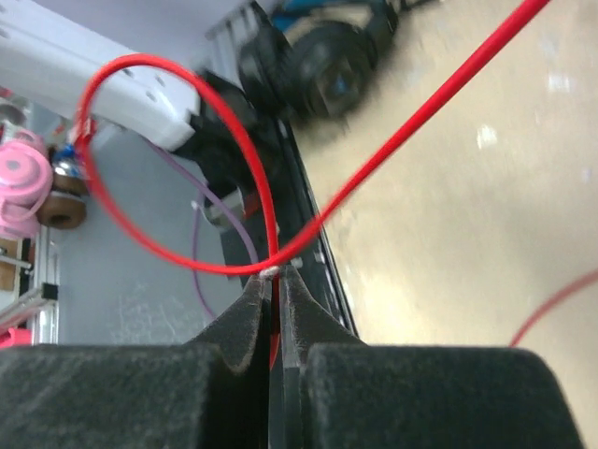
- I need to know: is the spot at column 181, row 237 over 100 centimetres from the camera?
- no
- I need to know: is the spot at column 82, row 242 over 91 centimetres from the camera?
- no
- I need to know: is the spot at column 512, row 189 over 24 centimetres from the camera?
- yes
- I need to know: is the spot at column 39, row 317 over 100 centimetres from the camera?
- no
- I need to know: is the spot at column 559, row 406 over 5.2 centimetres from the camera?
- no
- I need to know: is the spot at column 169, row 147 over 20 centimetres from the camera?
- yes
